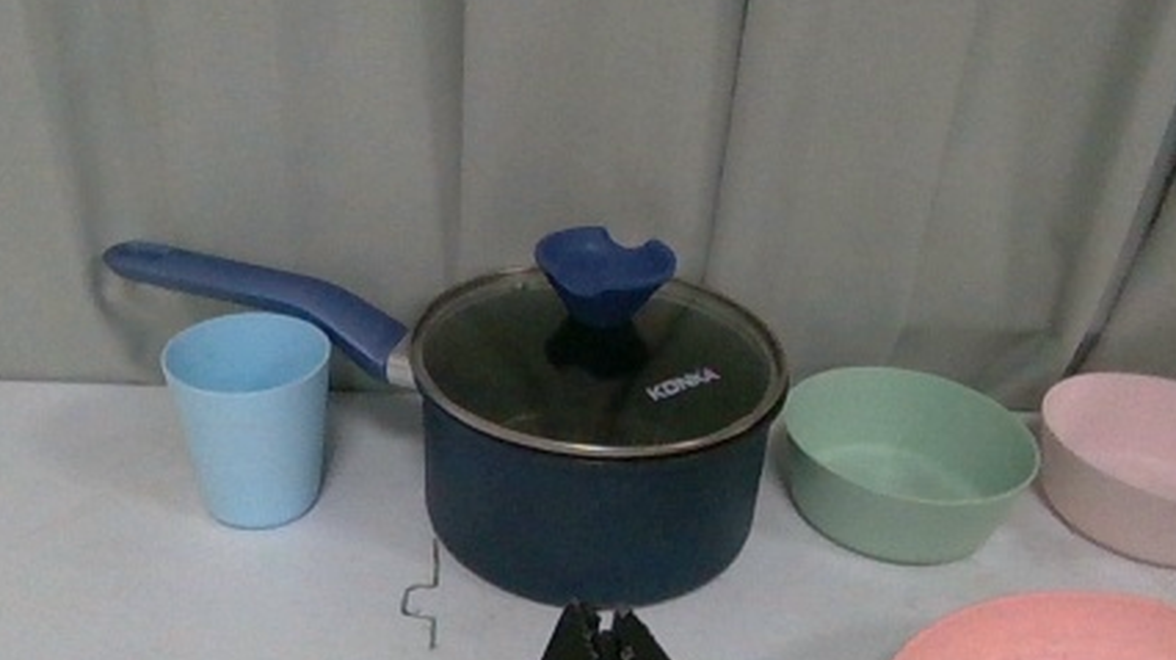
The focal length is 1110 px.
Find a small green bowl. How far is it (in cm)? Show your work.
Pixel: (909, 462)
Endpoints: (785, 465), (1036, 465)
Apparent size = 1036 − 785 = 251 px
Physical size ≈ 11.9 cm
Depth = focal length × physical size ÷ apparent size = 1110 × 11.9 ÷ 251 = 52.6 cm
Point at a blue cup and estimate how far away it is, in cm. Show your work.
Pixel: (266, 412)
Endpoints: (245, 313), (245, 526)
Apparent size = 526 − 313 = 213 px
Physical size ≈ 10.4 cm
Depth = focal length × physical size ÷ apparent size = 1110 × 10.4 ÷ 213 = 54.2 cm
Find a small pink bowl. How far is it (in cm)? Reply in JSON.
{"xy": [1160, 503], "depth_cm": 49.9}
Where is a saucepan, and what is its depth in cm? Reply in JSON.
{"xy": [639, 487], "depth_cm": 44.6}
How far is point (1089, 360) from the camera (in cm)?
60.8
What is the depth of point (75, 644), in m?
0.47
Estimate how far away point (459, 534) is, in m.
0.51
